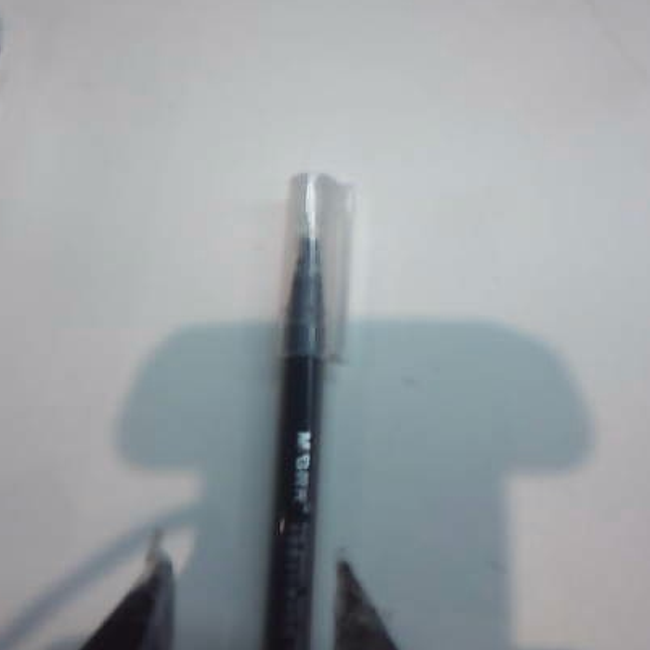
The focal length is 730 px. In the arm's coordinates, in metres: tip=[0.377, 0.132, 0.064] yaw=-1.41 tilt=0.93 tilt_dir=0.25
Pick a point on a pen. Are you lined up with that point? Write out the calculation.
Pen: pixel (319, 201)
Where the gripper would land if lowered straight down: (288, 573)
Gap right in the image ~ 0.003 m
Gap up in the image ~ 0.069 m
Image right, in the arm's axes = (cos(yaw), sin(yaw)) = (cos(-1.41), sin(-1.41)) = (0.160, -0.987)
Image up, in the arm's axes = (-sin(yaw), cos(yaw)) = (0.987, 0.160)
Move = gap right * image right + gap up * image up = 0.003 * (0.160, -0.987) + 0.069 * (0.987, 0.160) = (0.069, 0.008) m
Goal = tip + move = (0.377, 0.132) + (0.069, 0.008) = (0.446, 0.140) m
Distance to move = sqrt(0.069**2 + 0.008**2) = 0.069 m
Lined up (within 0.02 m)? 0.069 >= 0.02, so no
